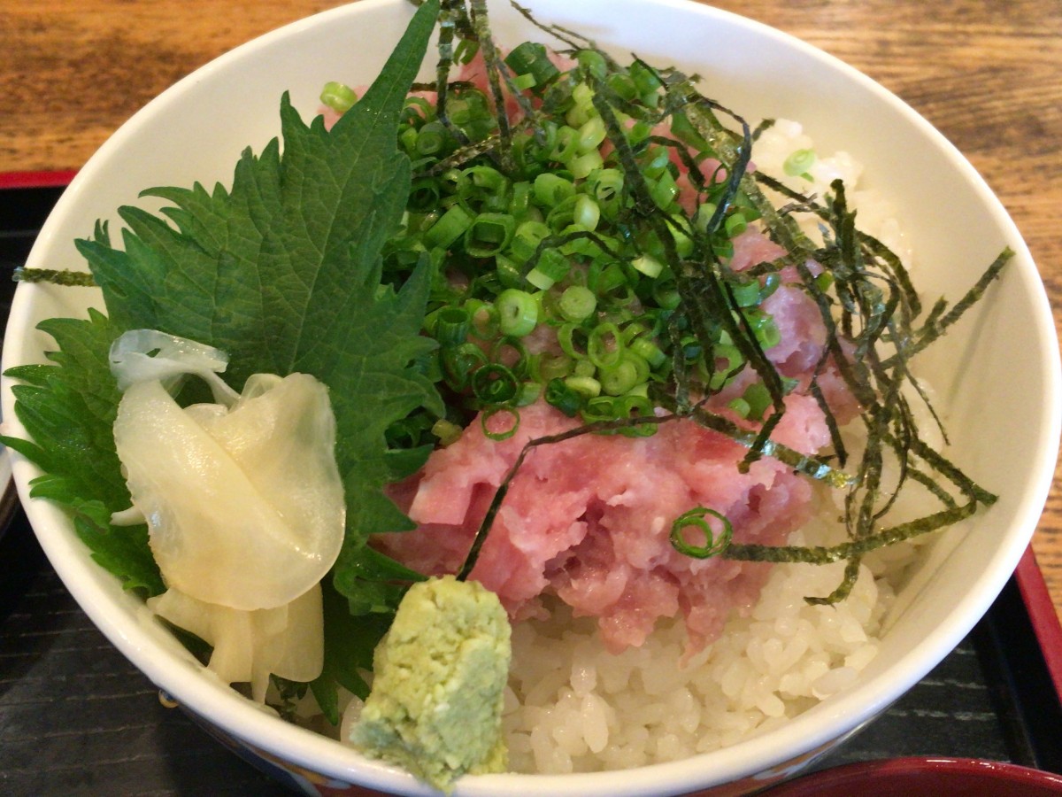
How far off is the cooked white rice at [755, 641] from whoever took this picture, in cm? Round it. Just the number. 16
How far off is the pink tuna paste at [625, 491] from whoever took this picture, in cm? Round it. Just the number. 15
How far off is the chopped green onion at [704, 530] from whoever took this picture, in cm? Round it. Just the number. 15
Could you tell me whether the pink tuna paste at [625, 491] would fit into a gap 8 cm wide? Yes.
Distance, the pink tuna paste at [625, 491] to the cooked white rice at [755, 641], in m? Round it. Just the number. 0.03
